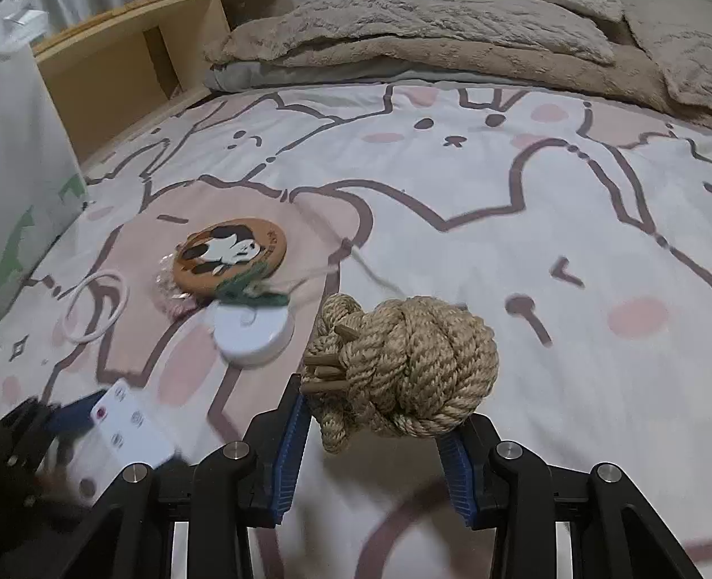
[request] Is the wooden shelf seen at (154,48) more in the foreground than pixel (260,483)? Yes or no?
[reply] No
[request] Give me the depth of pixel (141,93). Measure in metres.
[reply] Around 0.729 metres
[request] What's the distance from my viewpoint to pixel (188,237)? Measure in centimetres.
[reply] Around 30.2 centimetres
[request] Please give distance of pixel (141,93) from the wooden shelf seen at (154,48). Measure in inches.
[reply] Around 5.9 inches
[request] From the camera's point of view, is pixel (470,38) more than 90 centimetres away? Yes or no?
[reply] No
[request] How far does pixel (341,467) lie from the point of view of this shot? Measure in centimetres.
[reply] Around 14.5 centimetres
